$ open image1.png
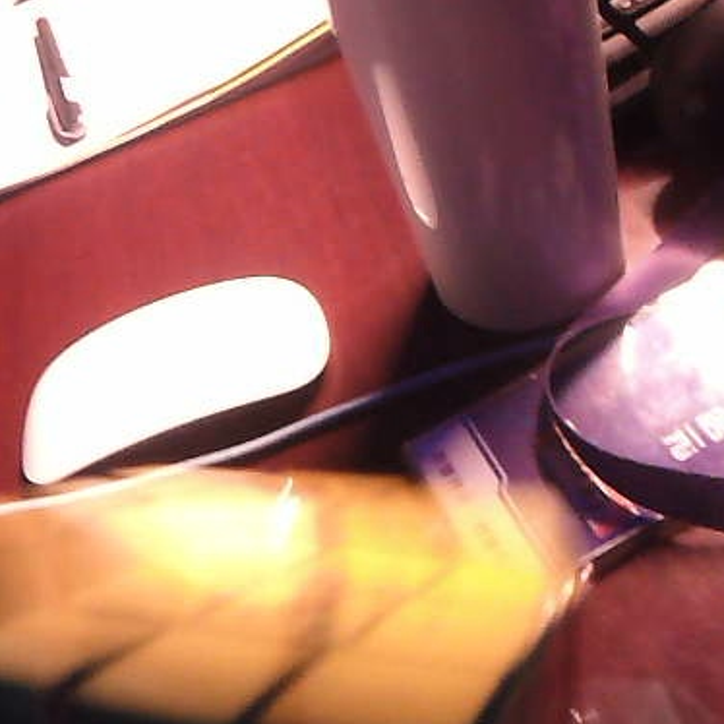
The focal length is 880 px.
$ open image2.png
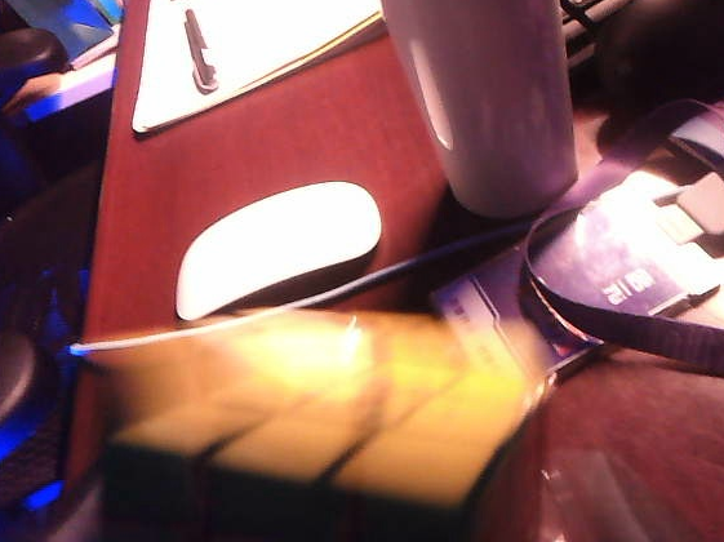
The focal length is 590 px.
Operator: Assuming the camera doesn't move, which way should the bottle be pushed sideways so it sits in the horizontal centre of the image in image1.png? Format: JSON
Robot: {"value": "left"}
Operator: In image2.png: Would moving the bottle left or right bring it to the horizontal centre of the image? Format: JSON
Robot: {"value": "left"}
